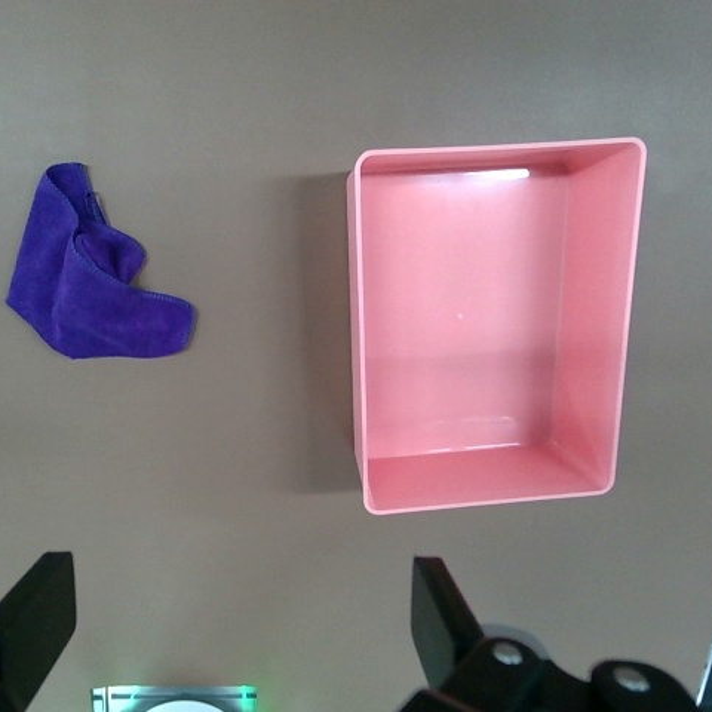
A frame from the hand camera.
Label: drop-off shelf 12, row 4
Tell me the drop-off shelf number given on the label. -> Shelf 12
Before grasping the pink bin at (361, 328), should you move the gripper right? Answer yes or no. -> Yes
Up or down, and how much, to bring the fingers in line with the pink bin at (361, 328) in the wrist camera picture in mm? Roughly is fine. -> up 47
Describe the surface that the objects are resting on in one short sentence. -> The objects rest on a plain, smooth grey-beige surface.
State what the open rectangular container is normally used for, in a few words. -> Holding or storing small items
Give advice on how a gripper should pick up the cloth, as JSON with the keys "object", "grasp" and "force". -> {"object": "cloth", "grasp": "pinch a raised fold from above", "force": "gentle but firm enough that it doesn't slip"}
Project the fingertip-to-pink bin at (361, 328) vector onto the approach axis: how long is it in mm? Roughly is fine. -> 337
